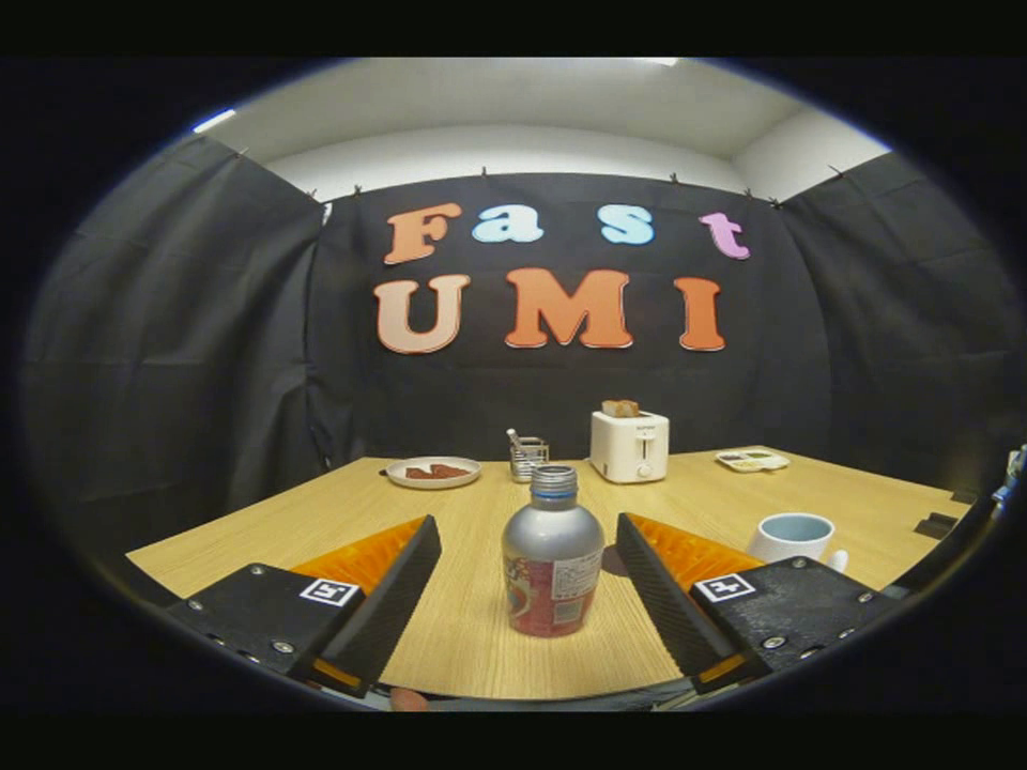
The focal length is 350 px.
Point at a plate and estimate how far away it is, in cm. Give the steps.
Pixel: (395, 472)
Edges: (385, 472), (479, 472)
Apparent span = 479 − 385 = 94 px
True span ≈ 18.8 cm
Distance from the camera = focal length × true span / apparent span = 350 × 18.8 / 94 = 70.0 cm
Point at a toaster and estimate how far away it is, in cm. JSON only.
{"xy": [628, 456], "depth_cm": 58.6}
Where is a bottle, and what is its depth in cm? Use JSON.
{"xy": [552, 533], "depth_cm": 19.9}
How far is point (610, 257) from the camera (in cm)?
81.0
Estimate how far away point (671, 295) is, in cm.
80.2
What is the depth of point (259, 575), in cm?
6.7
